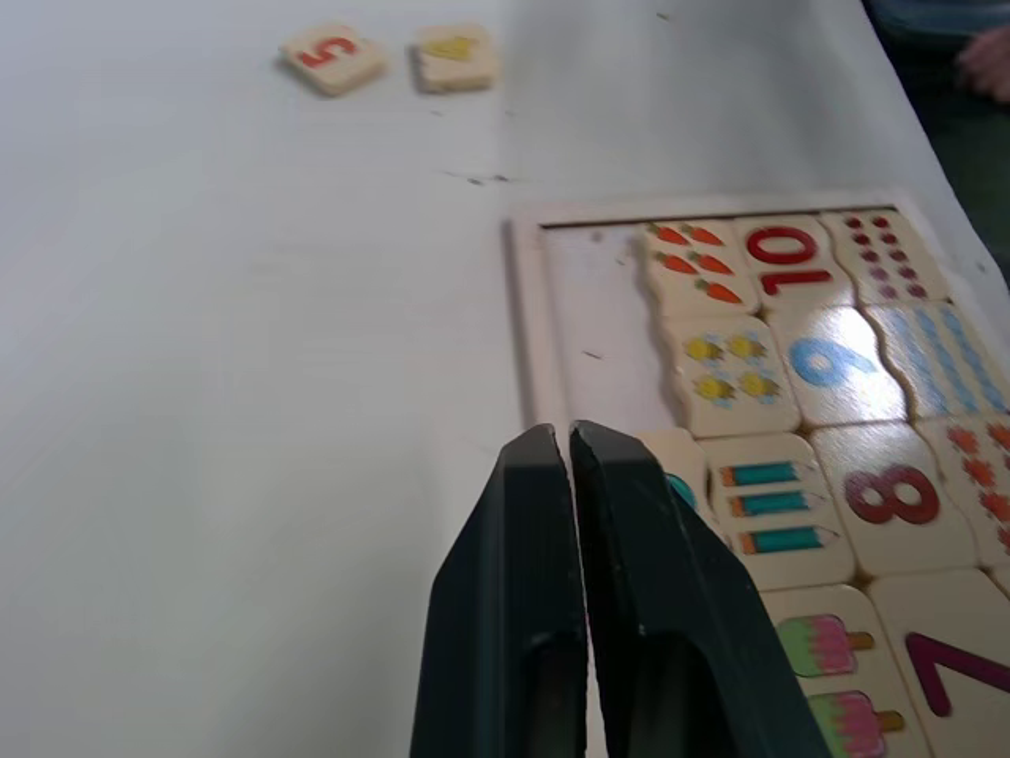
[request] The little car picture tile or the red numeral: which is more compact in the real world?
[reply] The red numeral.
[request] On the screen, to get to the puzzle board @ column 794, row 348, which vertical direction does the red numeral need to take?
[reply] Up.
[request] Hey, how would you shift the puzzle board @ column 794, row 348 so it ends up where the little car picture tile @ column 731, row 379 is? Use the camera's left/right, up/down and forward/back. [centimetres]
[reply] 1.9 cm left, 0.8 cm down, 0.5 cm back.
